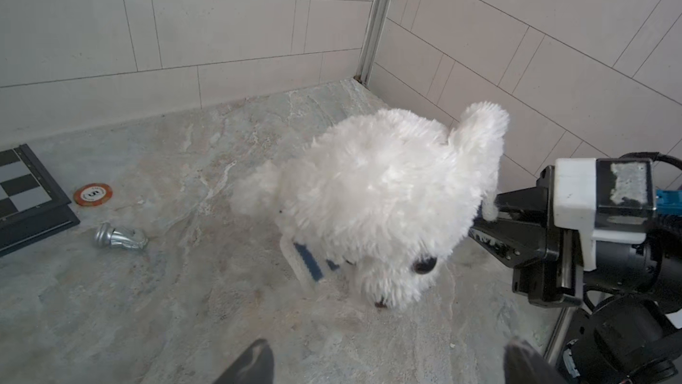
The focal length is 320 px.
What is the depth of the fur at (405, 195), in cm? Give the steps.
True span ~ 10.5 cm
Endpoints: (332, 126), (457, 243)
Apparent span = sqrt((457 - 332)**2 + (243 - 126)**2) = 171 px
Distance = focal length * true span / apparent span = 320 * 10.5 / 171 = 19.6 cm
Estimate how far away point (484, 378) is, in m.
0.423
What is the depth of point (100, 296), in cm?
36.1
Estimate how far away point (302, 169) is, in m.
0.198
